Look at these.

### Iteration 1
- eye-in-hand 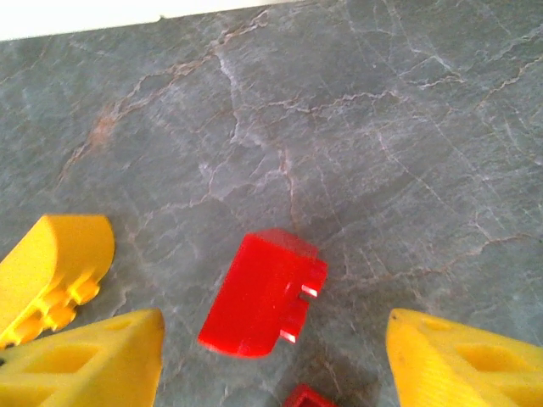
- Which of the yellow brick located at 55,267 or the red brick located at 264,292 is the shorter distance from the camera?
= red brick
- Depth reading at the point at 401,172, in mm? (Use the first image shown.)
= 125
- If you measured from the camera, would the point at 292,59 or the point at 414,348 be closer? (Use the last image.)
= point at 414,348

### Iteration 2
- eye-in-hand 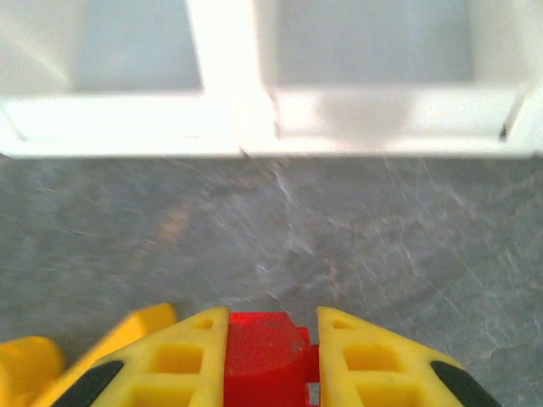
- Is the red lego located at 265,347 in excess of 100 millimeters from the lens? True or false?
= false
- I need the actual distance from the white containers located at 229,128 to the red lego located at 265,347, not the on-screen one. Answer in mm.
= 88
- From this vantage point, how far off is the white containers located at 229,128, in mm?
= 137
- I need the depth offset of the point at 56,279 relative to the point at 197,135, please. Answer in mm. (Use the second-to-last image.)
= -24

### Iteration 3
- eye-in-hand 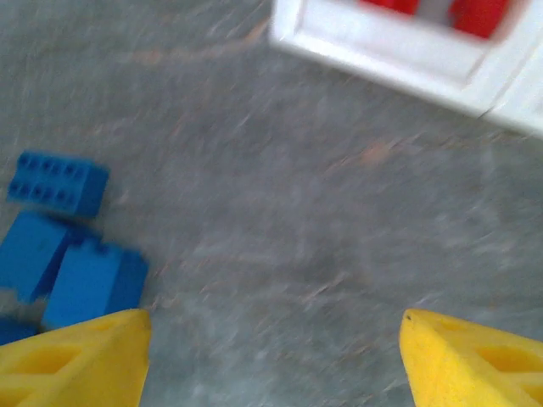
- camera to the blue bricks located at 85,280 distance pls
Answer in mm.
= 167
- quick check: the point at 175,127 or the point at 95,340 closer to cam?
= point at 95,340

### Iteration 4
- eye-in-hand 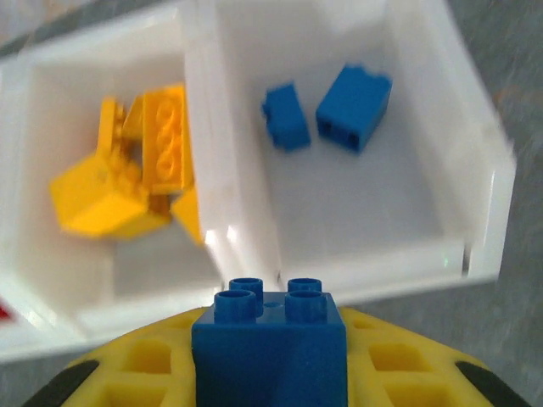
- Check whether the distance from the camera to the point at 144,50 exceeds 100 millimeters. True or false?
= true
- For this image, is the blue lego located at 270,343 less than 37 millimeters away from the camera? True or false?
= false
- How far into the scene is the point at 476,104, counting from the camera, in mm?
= 136
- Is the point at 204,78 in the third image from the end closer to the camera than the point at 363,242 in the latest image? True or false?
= true

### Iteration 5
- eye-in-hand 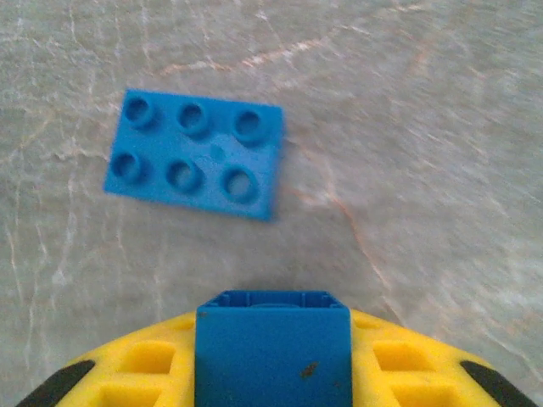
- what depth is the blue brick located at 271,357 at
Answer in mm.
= 65
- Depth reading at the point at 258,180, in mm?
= 88
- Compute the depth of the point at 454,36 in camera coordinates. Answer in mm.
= 108

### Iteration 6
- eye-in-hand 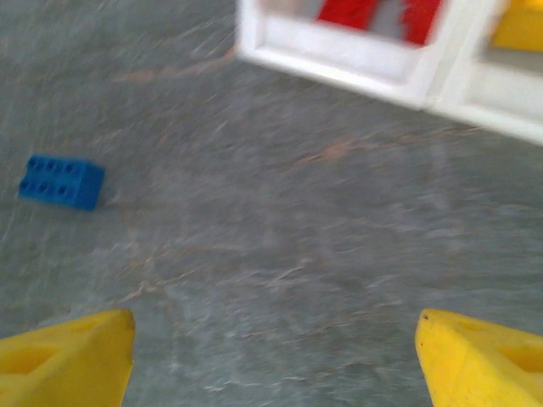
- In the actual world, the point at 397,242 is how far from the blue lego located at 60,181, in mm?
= 224
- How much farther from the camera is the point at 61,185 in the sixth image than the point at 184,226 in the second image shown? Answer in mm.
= 49
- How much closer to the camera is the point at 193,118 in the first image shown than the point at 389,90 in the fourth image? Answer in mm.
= 59
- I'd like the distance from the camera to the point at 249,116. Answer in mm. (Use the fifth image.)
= 91
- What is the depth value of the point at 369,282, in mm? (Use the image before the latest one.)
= 101
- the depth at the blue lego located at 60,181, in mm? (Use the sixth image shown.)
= 226
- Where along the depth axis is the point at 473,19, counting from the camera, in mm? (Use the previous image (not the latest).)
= 108
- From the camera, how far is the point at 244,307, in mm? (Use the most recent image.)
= 199
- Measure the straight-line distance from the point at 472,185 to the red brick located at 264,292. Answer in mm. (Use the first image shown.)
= 87
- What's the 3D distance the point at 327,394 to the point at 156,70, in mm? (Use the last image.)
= 254
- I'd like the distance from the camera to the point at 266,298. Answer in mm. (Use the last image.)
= 198
